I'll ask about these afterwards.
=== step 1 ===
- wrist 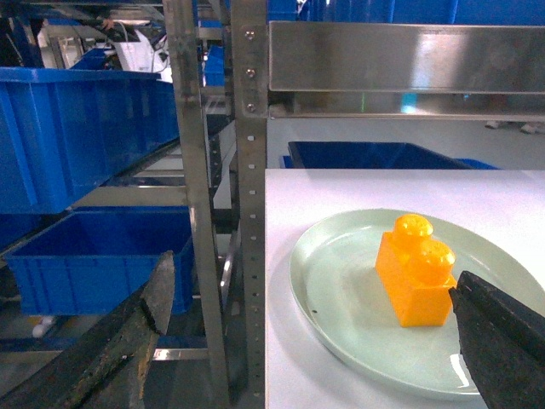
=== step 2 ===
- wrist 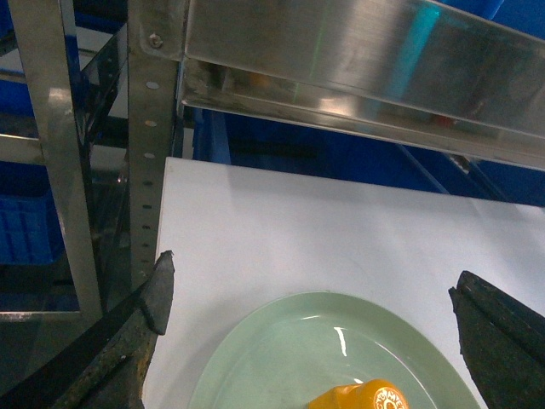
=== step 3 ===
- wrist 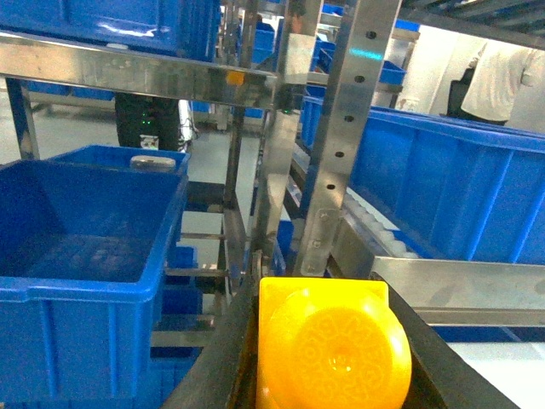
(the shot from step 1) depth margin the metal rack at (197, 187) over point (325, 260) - 28.7 cm
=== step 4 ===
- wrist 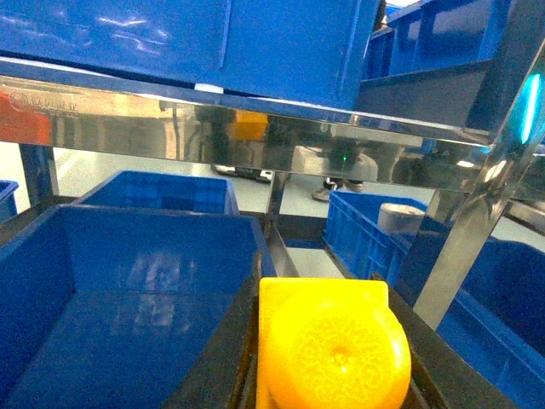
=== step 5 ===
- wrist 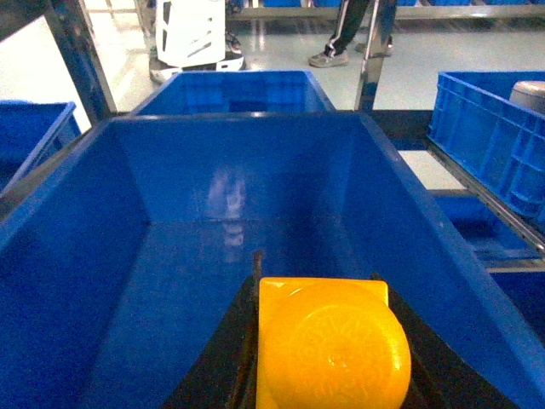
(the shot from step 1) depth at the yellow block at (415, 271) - 21.9 cm
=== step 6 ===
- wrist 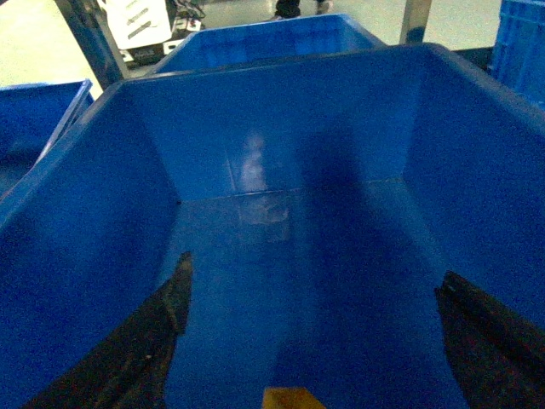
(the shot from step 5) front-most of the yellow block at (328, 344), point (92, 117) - The yellow block at (328, 344)
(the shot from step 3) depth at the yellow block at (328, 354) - 6.5 cm
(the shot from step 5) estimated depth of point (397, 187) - 32.9 cm
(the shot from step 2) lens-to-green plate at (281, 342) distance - 22.1 cm
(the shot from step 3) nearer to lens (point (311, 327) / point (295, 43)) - Point (311, 327)
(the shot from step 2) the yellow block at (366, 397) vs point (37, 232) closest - The yellow block at (366, 397)
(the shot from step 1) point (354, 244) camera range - 31.3 cm
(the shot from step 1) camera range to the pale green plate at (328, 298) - 25.7 cm
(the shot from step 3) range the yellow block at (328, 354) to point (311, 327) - 0.6 cm
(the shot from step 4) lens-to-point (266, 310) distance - 7.3 cm
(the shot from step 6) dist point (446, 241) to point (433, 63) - 18.0 cm
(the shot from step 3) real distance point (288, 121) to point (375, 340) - 45.5 cm
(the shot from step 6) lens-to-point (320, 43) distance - 73.8 cm
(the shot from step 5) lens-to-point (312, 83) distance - 72.2 cm
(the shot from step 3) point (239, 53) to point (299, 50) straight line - 55.5 cm
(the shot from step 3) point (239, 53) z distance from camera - 94.0 cm
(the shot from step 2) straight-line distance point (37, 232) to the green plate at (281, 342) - 60.8 cm
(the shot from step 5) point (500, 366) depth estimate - 18.8 cm
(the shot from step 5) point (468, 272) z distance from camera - 22.6 cm
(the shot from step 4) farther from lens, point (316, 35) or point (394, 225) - Point (394, 225)
